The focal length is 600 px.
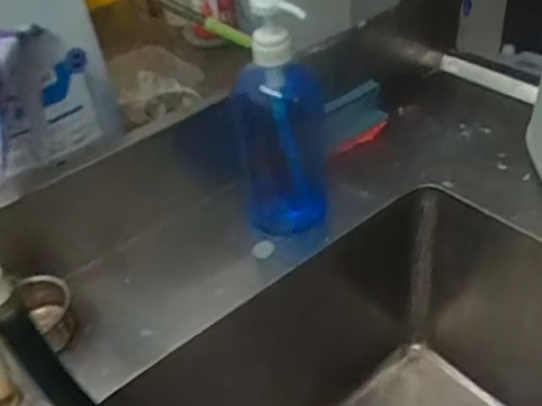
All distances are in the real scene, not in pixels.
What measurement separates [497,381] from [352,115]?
0.381m

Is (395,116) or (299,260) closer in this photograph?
(299,260)

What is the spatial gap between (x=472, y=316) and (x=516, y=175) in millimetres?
181

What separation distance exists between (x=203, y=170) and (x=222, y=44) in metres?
0.378

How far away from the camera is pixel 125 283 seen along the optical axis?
61.4cm

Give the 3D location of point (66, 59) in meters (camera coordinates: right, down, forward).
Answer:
(-0.191, -0.133, 0.561)

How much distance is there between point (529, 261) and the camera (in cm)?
62.9

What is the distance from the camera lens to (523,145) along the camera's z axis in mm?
692

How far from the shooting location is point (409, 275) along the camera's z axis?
749mm

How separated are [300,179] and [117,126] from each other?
0.204 meters

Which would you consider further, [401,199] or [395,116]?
[395,116]

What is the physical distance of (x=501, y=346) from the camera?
28.88 inches

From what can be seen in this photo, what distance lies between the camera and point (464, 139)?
754 mm

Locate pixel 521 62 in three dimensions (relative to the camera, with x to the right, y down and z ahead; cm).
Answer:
(70.7, -39.6, 170.3)

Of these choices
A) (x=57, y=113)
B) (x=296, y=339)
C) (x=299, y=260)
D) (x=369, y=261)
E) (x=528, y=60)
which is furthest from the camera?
(x=528, y=60)

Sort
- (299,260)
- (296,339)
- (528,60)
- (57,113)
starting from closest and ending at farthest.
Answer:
(57,113) → (299,260) → (296,339) → (528,60)

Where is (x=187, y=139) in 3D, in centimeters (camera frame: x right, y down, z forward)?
(-8.9, -6.8, 64.0)

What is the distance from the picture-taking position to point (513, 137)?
715 millimetres

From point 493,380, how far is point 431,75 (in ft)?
1.429

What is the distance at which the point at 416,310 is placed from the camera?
798mm

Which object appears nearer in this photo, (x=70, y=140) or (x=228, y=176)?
(x=70, y=140)

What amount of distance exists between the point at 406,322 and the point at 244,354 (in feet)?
0.720

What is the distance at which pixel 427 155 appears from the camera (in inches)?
29.85
